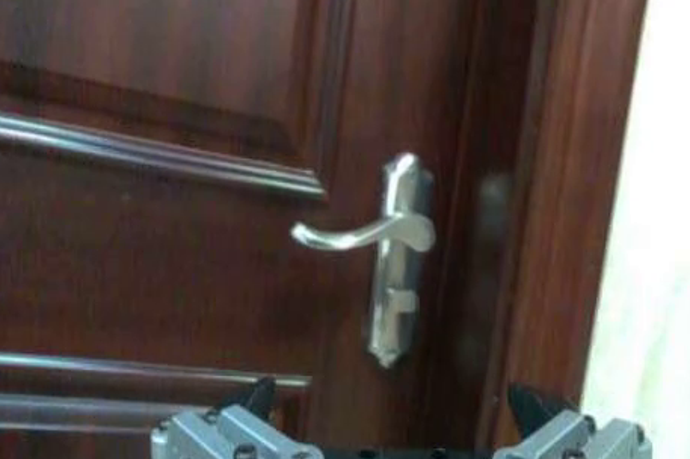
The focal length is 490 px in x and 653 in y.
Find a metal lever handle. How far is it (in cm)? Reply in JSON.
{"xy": [412, 228], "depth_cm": 39.8}
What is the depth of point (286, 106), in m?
0.405
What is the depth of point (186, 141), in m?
0.388
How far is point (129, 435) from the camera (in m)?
0.398
